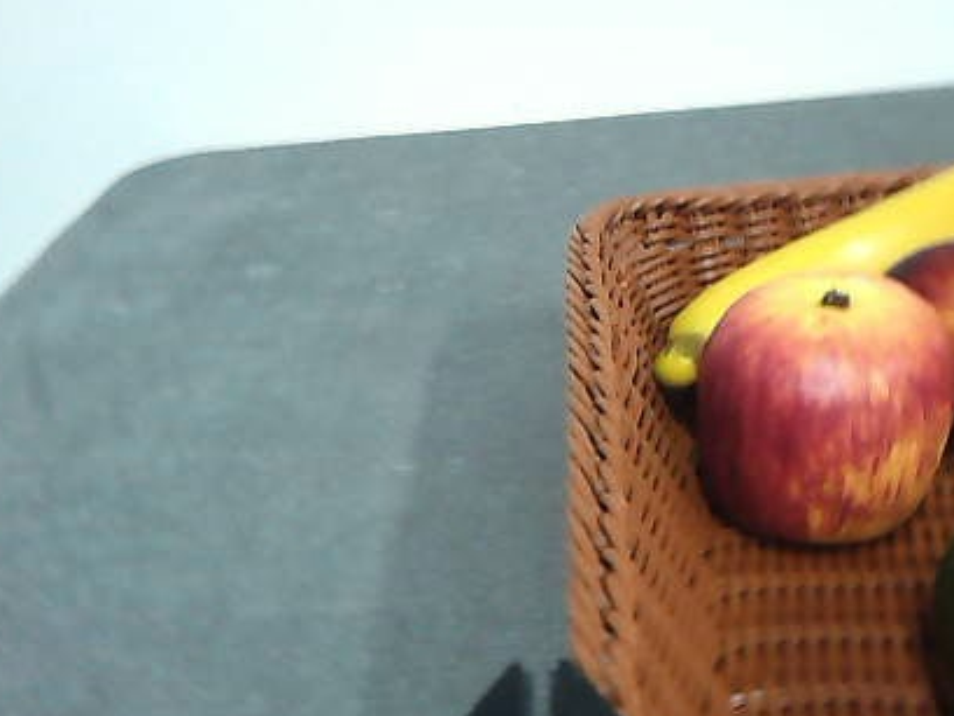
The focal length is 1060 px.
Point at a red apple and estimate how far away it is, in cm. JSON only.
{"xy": [829, 385], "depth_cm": 26.8}
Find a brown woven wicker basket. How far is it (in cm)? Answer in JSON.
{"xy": [766, 665], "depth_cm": 27.0}
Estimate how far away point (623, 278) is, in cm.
36.8
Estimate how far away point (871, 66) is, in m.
0.672
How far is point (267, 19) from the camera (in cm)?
64.8
